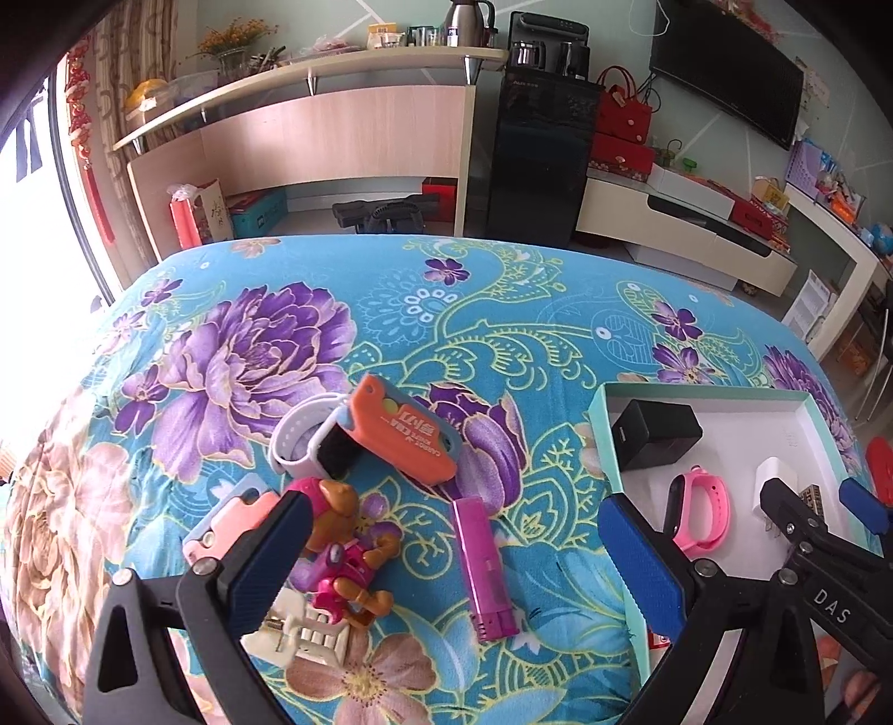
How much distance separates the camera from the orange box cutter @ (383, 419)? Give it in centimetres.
17.4cm
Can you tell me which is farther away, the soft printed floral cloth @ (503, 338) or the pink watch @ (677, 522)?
the soft printed floral cloth
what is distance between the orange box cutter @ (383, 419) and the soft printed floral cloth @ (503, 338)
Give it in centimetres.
13.5cm
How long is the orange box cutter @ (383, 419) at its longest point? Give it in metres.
0.069m
